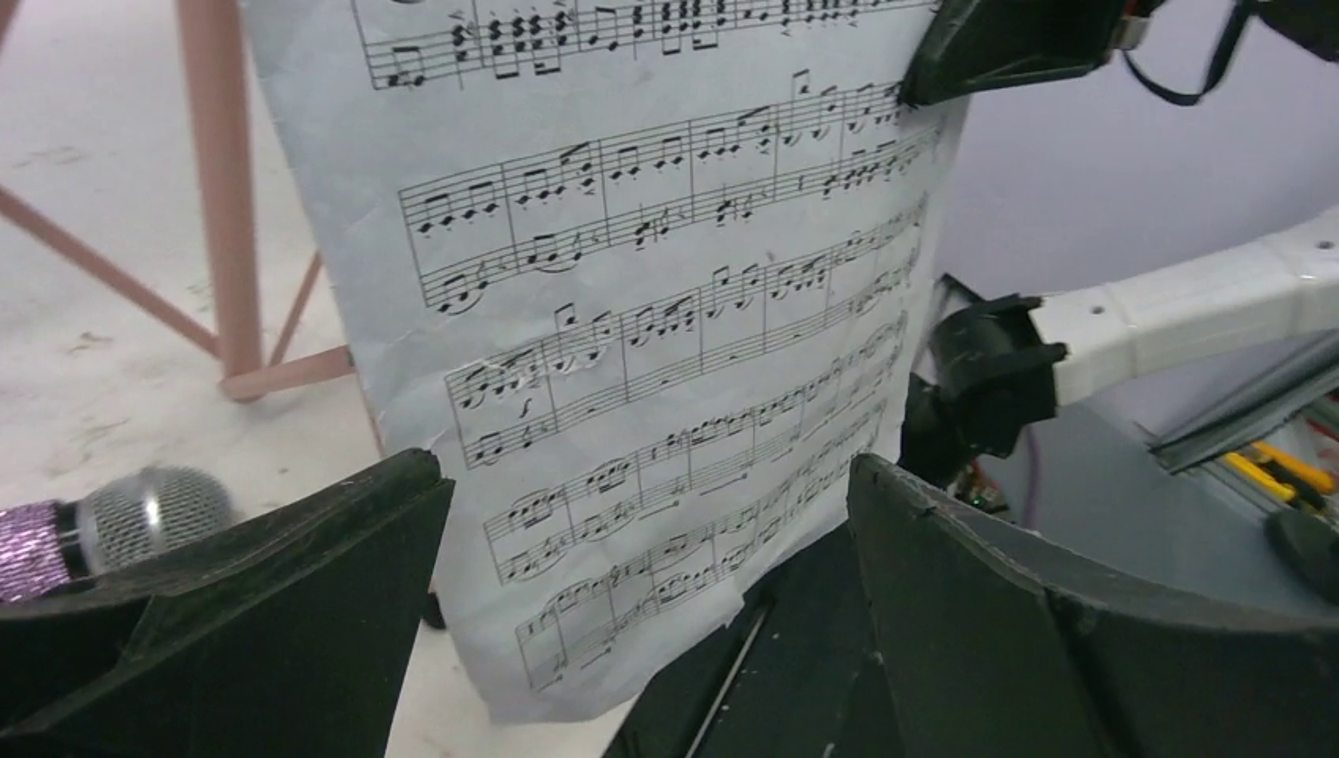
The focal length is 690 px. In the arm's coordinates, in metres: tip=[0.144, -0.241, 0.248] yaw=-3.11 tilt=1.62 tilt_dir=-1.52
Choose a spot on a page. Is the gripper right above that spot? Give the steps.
Page: at (621, 185)
Where the gripper would land: (569, 577)
Error right in the image ≈ -0.022 m (measured parallel to the ground, though from here the point appears right of the landing spot)
Error up in the image ≈ 0.039 m
Image right, in the arm's axes = (cos(yaw), sin(yaw)) = (cos(-3.11), sin(-3.11)) = (-1.000, -0.032)
Image up, in the arm's axes = (-sin(yaw), cos(yaw)) = (0.032, -1.000)
Move = error right * image right + error up * image up = -0.022 * (-1.000, -0.032) + 0.039 * (0.032, -1.000) = (0.023, -0.038) m
Goal = tip + move = (0.144, -0.241) + (0.023, -0.038) = (0.167, -0.279) m
Length of the move = sqrt(0.023^2 + (-0.038)^2) = 0.044 m
Lined up (within 0.02 m)? 0.044 >= 0.02, so no
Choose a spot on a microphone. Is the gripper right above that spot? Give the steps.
Microphone: at (67, 540)
Where the gripper would land: (569, 577)
Error right in the image ≈ -0.175 m
Error up in the image ≈ 0.047 m
Image right, in the arm's axes = (cos(yaw), sin(yaw)) = (cos(-3.11), sin(-3.11)) = (-1.000, -0.032)
Image up, in the arm's axes = (-sin(yaw), cos(yaw)) = (0.032, -1.000)
Move = error right * image right + error up * image up = -0.175 * (-1.000, -0.032) + 0.047 * (0.032, -1.000) = (0.177, -0.041) m
Goal = tip + move = (0.144, -0.241) + (0.177, -0.041) = (0.321, -0.282) m
Length of the move = sqrt(0.177^2 + (-0.041)^2) = 0.182 m
Lined up (within 0.02 m)? 0.182 >= 0.02, so no
